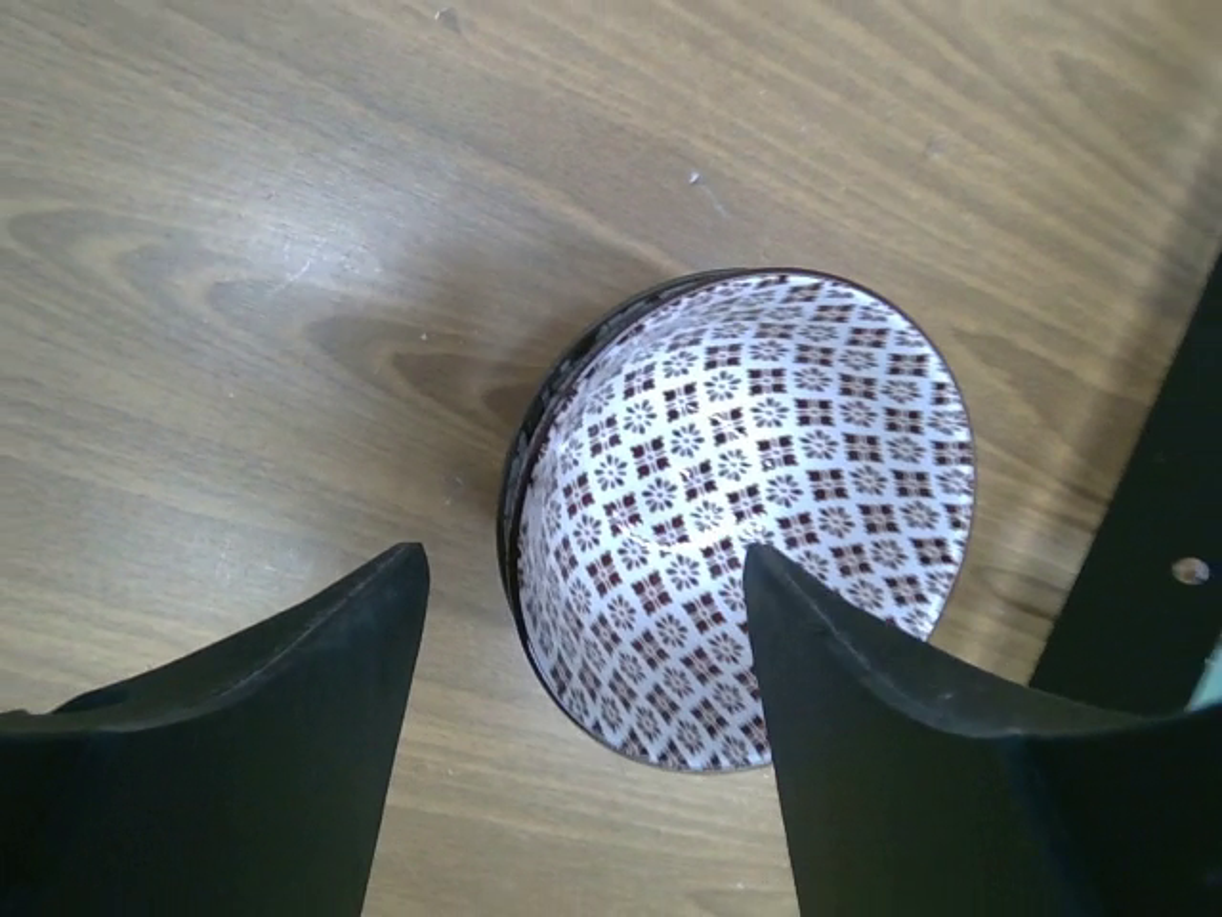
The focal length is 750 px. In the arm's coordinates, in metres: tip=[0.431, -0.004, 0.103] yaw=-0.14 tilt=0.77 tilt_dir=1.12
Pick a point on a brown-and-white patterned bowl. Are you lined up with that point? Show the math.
Brown-and-white patterned bowl: at (739, 409)
Where the gripper would land if it went straight down: (545, 519)
Offset right in the image ≈ 0.058 m
Offset up in the image ≈ 0.025 m
Image right, in the arm's axes = (cos(yaw), sin(yaw)) = (cos(-0.14), sin(-0.14)) = (0.990, -0.140)
Image up, in the arm's axes = (-sin(yaw), cos(yaw)) = (0.140, 0.990)
Move = offset right × image right + offset up × image up = 0.058 × (0.990, -0.140) + 0.025 × (0.140, 0.990) = (0.061, 0.017) m
New position = tip + move = (0.431, -0.004) + (0.061, 0.017) = (0.492, 0.013) m
Distance to move = √(0.061² + 0.017²) = 0.063 m
Lined up (within 0.02 m)? 0.063 ≥ 0.02, so no
